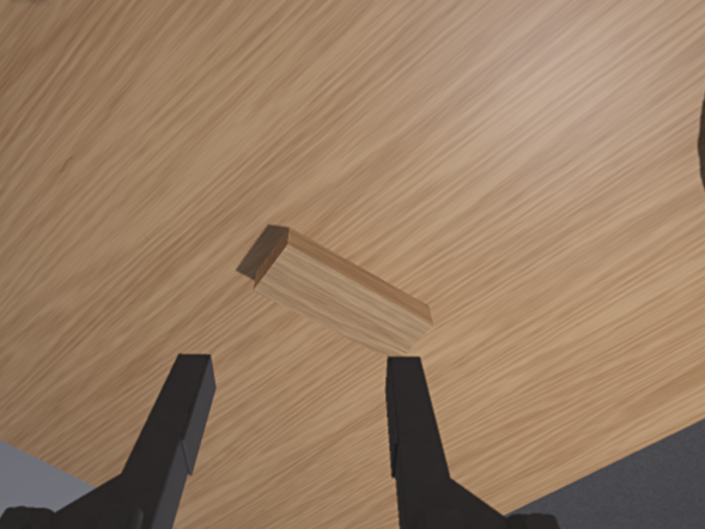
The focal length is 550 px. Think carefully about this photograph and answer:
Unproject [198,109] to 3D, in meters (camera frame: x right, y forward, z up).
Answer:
(-0.076, 0.269, 0.076)

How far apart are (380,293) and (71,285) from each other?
0.598 feet

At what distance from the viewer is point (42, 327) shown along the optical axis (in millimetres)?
341

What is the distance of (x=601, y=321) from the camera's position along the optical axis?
1.177 feet

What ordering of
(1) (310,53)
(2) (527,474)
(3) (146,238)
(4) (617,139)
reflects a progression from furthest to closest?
(2) (527,474), (3) (146,238), (4) (617,139), (1) (310,53)

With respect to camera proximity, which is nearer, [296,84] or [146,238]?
[296,84]

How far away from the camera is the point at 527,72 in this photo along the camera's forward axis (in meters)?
0.27

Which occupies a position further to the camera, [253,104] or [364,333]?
[364,333]

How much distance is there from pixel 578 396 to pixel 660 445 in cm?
147.8

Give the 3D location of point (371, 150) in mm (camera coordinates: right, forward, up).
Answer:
(10, 285, 59)

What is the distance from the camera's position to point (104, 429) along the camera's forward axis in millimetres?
396

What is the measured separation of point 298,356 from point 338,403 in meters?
0.05

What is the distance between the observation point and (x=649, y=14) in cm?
25.4

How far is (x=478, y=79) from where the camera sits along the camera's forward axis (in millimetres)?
267

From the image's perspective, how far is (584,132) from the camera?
0.28 metres

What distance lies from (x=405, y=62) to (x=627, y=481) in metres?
1.82

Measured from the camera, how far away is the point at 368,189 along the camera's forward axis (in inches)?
11.72
